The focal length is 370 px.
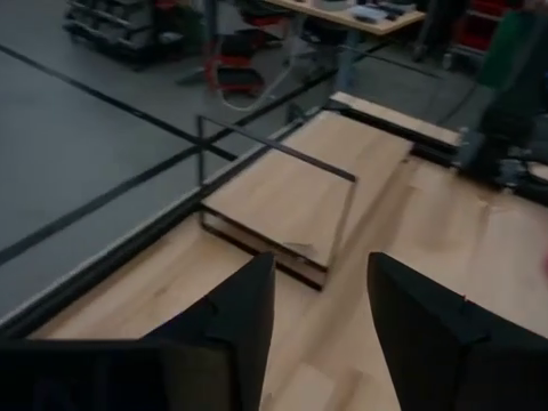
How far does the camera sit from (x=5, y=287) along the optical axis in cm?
140.0

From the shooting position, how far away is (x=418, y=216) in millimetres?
614

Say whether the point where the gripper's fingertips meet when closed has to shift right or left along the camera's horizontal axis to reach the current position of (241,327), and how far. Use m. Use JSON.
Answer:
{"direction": "left", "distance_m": 0.021}

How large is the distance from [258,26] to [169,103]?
60.55 inches

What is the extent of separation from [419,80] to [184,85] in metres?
2.230

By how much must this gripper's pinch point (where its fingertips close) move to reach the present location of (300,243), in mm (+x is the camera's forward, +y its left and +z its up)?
(366, -19, -29)

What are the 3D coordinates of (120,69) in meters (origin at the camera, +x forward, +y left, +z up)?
(3.014, 1.226, 1.092)

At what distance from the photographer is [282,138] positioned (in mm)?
728

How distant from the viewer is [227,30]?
348.4cm

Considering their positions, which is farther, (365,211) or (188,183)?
(188,183)

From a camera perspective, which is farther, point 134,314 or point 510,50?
point 510,50

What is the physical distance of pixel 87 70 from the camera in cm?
292.5

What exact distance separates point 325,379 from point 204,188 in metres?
0.330

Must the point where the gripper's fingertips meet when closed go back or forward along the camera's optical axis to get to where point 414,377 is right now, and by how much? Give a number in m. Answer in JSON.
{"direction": "back", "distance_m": 0.034}

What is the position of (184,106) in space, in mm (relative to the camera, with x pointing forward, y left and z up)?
(2647, 630, 697)

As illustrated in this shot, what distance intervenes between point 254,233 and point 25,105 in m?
2.562

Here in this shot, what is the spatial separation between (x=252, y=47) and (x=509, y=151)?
2681mm

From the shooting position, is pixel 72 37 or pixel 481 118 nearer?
pixel 481 118

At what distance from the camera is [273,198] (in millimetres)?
541

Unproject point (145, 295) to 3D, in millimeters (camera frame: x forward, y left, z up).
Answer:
(446, 153, -107)

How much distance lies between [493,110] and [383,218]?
0.293m

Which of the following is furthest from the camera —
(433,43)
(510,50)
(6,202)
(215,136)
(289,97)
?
(433,43)

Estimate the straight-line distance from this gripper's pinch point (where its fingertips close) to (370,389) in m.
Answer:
0.335

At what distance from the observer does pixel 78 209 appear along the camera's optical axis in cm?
175.6

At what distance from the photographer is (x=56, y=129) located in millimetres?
2252

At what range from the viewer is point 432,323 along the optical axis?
0.067 metres

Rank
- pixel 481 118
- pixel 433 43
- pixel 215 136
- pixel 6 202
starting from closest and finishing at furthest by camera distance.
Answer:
pixel 481 118 < pixel 6 202 < pixel 215 136 < pixel 433 43
